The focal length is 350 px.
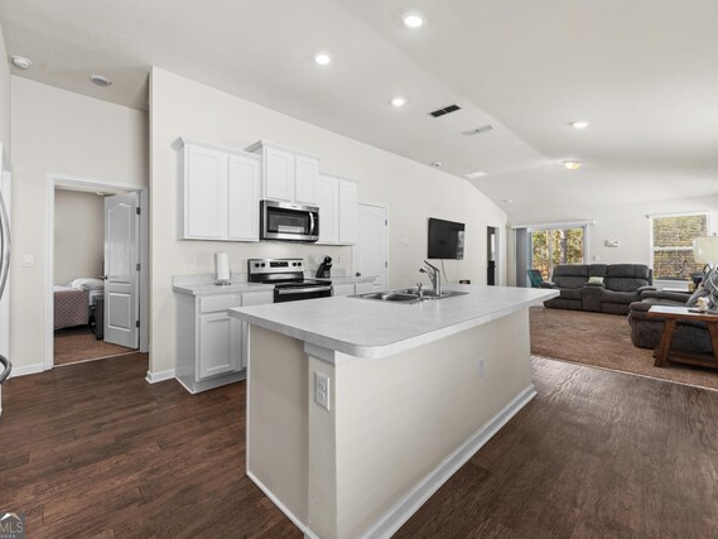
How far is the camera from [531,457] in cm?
198

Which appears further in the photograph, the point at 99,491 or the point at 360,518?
the point at 99,491

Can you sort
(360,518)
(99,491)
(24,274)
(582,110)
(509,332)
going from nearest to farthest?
(360,518)
(99,491)
(509,332)
(24,274)
(582,110)

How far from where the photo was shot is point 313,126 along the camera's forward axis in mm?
4495

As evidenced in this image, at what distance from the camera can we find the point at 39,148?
322 cm

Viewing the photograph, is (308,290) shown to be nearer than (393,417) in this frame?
No

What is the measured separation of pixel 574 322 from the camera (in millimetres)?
6123

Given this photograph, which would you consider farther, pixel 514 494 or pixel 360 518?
pixel 514 494

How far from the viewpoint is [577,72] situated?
3.09 m

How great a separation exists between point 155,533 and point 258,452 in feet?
1.58

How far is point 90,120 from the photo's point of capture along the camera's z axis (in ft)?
11.5

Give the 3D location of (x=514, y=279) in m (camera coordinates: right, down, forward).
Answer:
(4.34, 0.29, 9.92)

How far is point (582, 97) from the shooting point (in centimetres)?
357

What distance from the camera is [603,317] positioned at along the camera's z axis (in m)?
6.70

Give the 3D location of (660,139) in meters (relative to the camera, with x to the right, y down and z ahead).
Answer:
(3.82, -1.65, 4.55)

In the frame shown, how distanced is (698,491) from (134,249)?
4987 millimetres

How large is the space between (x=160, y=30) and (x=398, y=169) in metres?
3.90

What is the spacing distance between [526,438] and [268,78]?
363cm

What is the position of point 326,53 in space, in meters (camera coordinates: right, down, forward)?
(-0.28, -1.80, 2.90)

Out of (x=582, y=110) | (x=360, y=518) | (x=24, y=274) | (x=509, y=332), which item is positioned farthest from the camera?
(x=582, y=110)

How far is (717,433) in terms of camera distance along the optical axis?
7.48ft

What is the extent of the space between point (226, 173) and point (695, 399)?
4424mm

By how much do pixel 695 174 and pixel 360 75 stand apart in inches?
243
